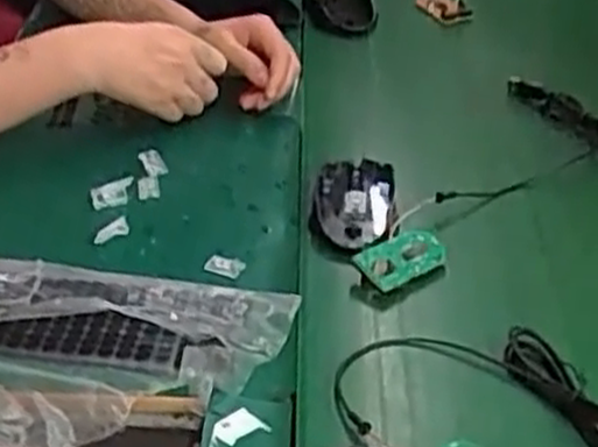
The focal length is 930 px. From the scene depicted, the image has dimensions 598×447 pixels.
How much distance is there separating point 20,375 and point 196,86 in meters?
0.33

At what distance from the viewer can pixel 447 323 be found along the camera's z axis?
25.83 inches

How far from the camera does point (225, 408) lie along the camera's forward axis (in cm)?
54.9

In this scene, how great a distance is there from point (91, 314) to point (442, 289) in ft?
0.83

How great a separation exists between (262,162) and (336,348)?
0.25 metres

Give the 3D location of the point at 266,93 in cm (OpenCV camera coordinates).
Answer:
(-2.9, -11.2, 81.3)

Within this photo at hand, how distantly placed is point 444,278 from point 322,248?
0.307ft

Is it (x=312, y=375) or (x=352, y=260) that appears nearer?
(x=312, y=375)

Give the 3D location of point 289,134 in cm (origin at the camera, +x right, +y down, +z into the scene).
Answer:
(-0.9, -7.9, 83.2)

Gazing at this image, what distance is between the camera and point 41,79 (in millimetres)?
808

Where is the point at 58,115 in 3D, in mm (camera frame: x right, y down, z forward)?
(-213, -96, 818)

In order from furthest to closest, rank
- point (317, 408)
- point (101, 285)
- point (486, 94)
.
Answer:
point (486, 94) → point (101, 285) → point (317, 408)

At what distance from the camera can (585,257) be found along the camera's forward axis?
2.351ft

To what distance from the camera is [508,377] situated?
59.2 centimetres

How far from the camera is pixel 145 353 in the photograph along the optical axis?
1.929 ft

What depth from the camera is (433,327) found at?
634 millimetres

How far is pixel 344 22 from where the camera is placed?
1042mm

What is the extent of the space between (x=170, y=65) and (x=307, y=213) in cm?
18.7

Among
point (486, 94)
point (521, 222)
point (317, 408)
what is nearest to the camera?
point (317, 408)

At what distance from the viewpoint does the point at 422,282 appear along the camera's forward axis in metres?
0.67

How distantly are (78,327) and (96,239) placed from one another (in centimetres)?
9.3

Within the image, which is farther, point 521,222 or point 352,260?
point 521,222

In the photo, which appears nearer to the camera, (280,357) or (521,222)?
(280,357)
